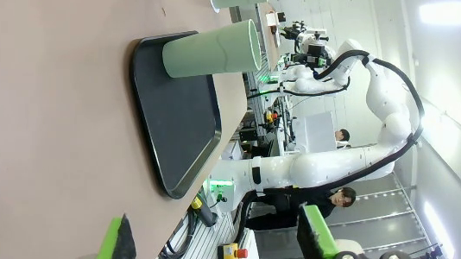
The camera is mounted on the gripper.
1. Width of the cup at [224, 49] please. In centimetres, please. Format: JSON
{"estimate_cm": 6.8}
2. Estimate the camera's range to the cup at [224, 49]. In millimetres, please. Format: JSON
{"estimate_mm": 486}
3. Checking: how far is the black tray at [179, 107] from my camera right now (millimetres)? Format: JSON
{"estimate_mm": 570}
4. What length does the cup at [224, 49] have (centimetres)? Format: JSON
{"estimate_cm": 16.8}
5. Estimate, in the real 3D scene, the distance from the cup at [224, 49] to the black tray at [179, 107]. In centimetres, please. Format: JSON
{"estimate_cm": 14.9}
